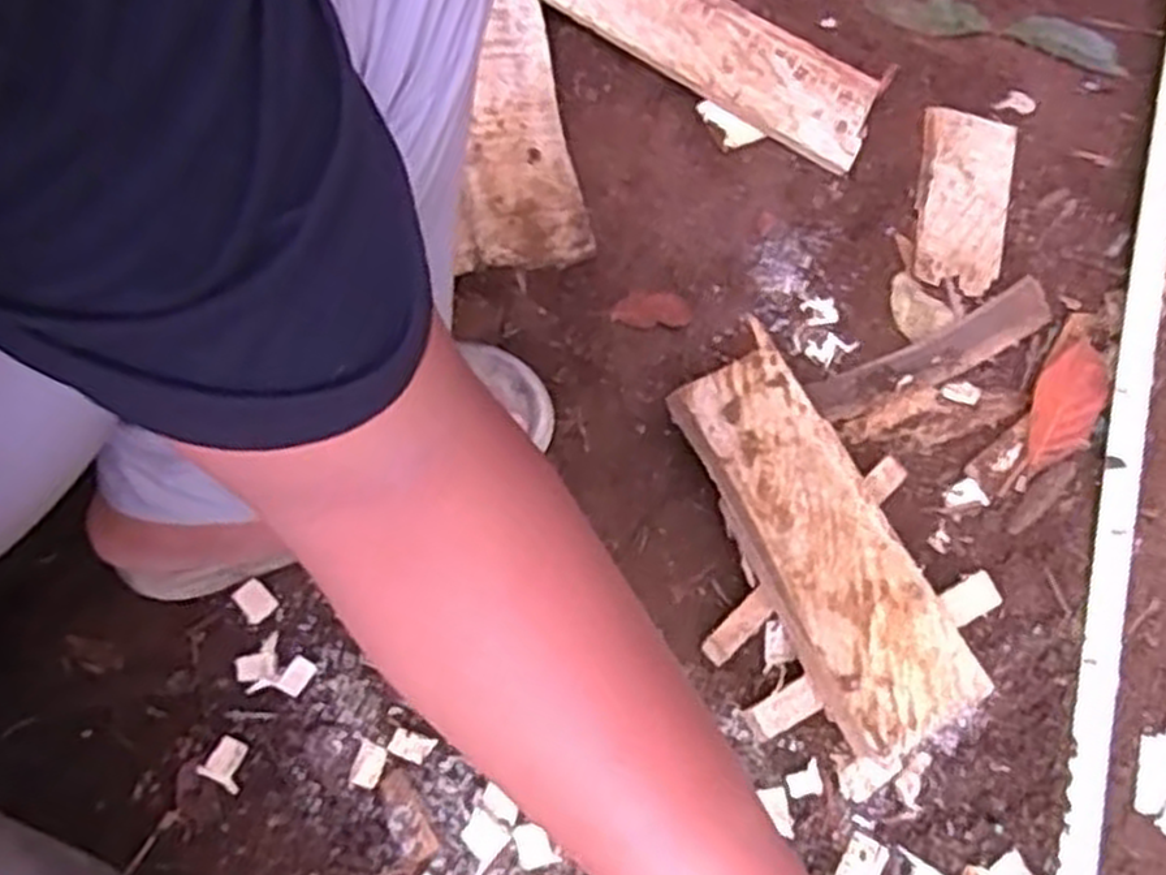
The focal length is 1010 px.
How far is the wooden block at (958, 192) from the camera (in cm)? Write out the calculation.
Edge pixels: (972, 114), (950, 294)
True span ≈ 14.8 cm
Span in the image = √((972 − 950)² + (294 − 114)²) = 181 px
Distance = focal length × true span ÷ span in the image = 1010 × 14.8 ÷ 181 = 82.6 cm
